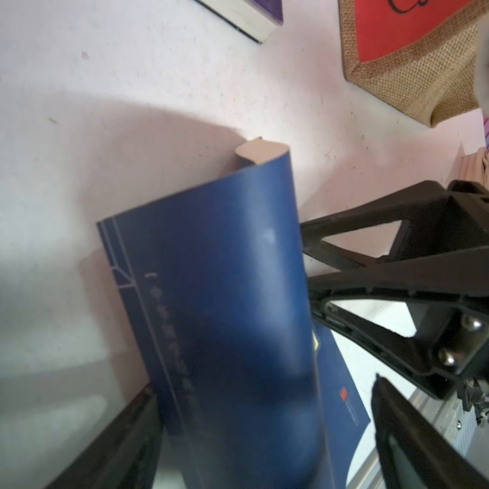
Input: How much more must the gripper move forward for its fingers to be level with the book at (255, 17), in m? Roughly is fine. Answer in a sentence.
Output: Counting only the direction the gripper points, the book at (255, 17) is ahead of the jaw tips by 0.09 m.
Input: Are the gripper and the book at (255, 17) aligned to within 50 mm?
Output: Nope.
